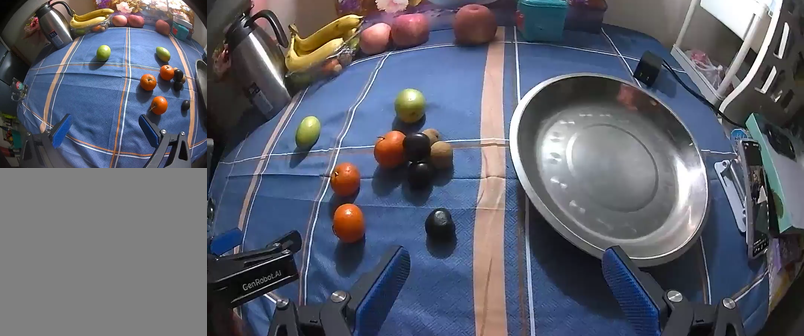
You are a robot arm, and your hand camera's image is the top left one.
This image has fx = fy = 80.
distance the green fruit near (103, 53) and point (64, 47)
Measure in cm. 24 cm.
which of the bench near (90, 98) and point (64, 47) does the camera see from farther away Point (64, 47).
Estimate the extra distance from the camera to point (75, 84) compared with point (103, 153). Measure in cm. 7 cm.
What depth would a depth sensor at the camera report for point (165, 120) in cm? 13 cm.
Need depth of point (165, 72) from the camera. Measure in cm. 14 cm.
